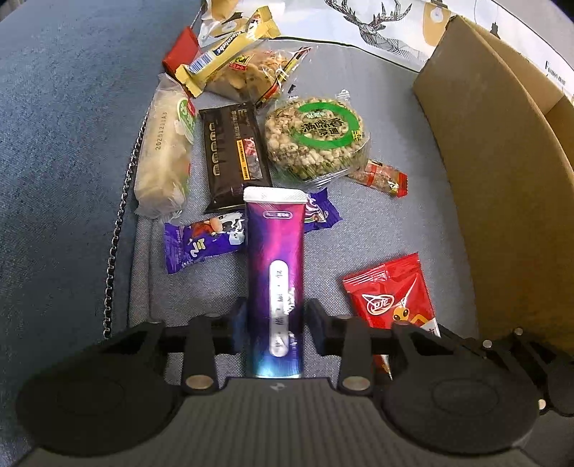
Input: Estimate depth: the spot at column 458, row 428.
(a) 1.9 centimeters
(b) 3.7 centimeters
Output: (b) 3.7 centimeters
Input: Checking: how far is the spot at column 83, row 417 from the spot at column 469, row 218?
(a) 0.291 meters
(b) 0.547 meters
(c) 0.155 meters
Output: (a) 0.291 meters
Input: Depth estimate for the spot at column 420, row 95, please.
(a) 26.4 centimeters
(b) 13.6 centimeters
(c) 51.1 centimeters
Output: (a) 26.4 centimeters
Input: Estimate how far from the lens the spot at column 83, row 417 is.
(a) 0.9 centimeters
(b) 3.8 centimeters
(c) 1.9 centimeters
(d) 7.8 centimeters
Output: (b) 3.8 centimeters
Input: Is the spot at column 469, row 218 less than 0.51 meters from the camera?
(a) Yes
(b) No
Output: (a) Yes
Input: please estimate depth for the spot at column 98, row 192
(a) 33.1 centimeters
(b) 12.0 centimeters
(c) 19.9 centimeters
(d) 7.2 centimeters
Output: (b) 12.0 centimeters
